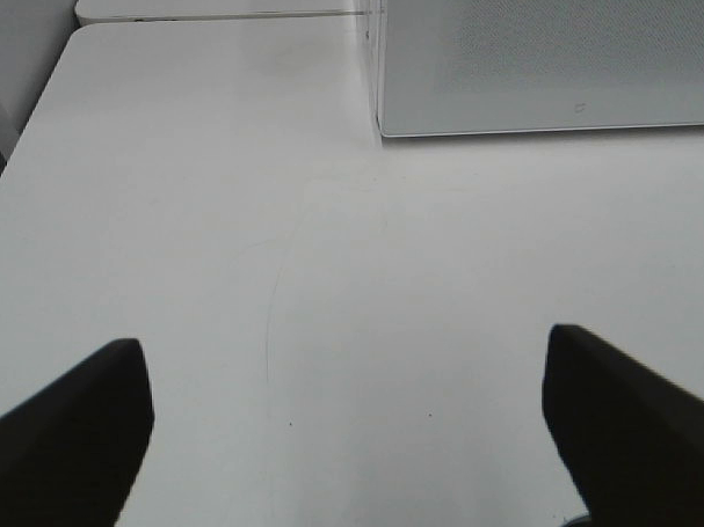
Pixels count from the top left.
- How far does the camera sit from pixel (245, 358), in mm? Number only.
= 397
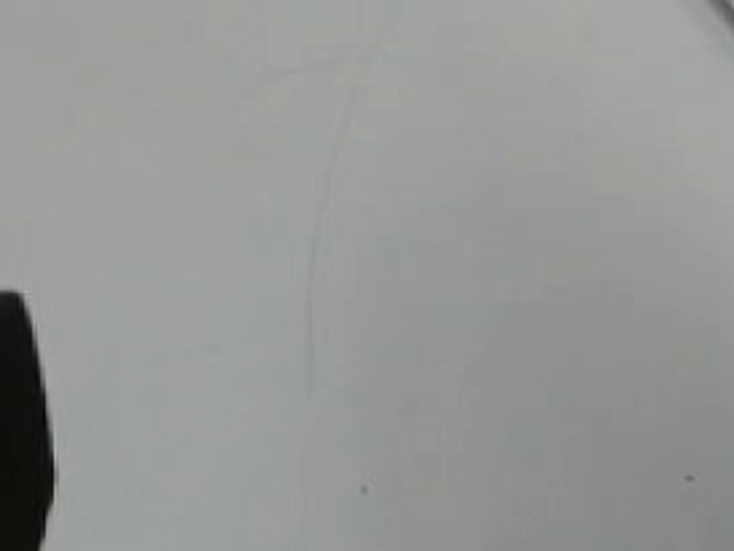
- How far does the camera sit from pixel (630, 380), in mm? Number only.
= 389
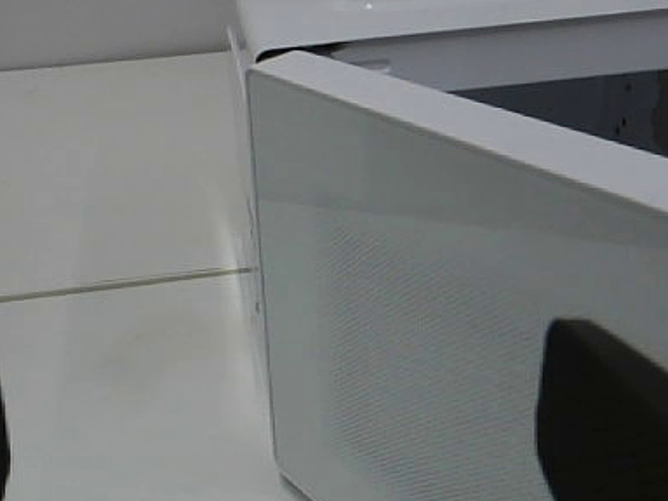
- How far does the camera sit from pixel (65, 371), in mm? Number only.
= 606
